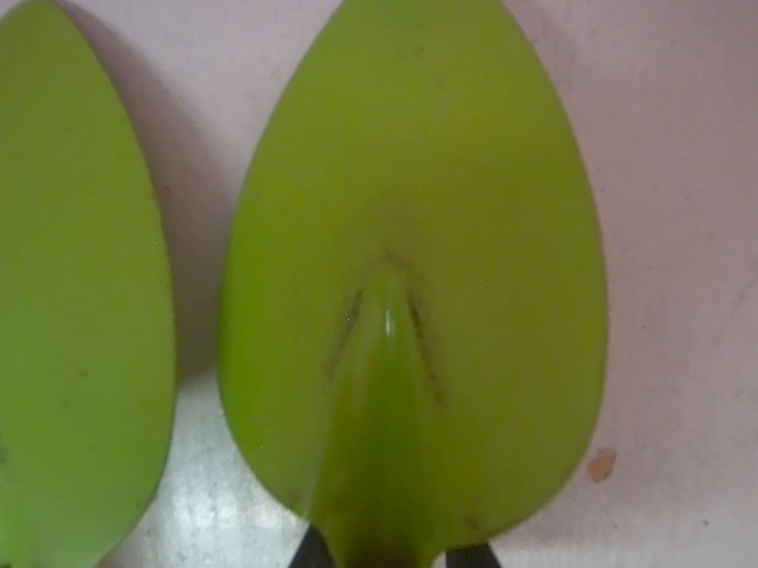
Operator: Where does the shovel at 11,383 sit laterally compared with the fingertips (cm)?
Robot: My estimate is 6.4 cm to the left.
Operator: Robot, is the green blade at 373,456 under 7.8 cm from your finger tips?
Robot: Yes.
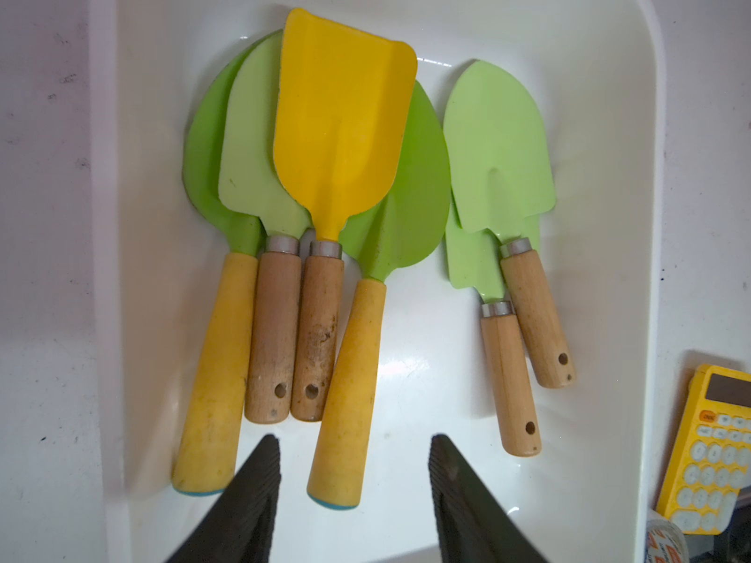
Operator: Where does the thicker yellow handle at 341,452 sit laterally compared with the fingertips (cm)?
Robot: My estimate is 0.6 cm to the left.
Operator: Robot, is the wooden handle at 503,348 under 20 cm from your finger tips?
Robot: Yes.
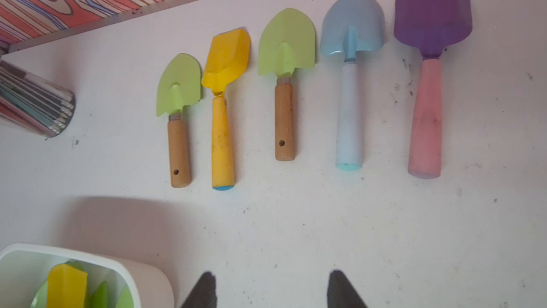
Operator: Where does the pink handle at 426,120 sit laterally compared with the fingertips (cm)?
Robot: My estimate is 13.9 cm to the right.
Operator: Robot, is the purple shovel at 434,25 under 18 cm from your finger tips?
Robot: No.
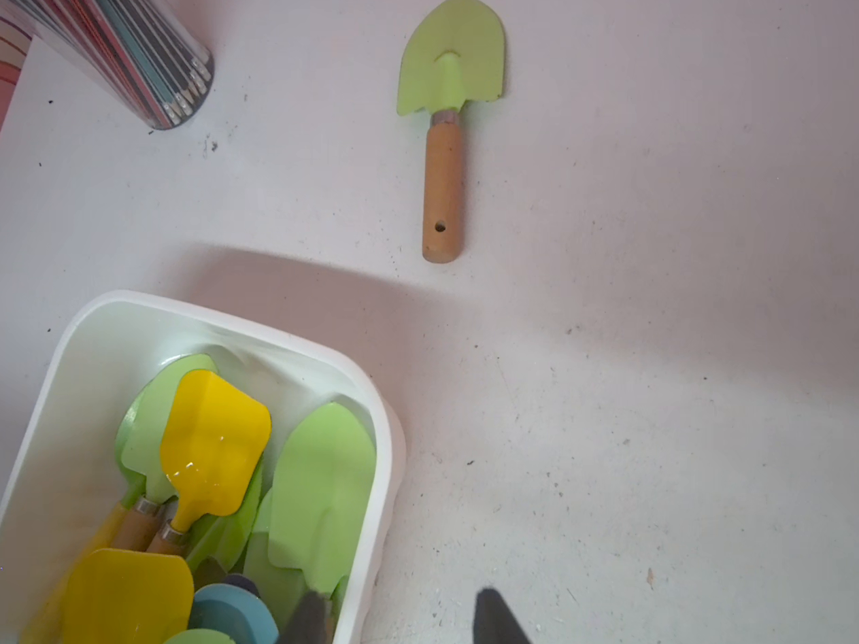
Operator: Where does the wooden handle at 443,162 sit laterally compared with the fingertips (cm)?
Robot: My estimate is 2.7 cm to the right.
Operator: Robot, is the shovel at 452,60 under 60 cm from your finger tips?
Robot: Yes.
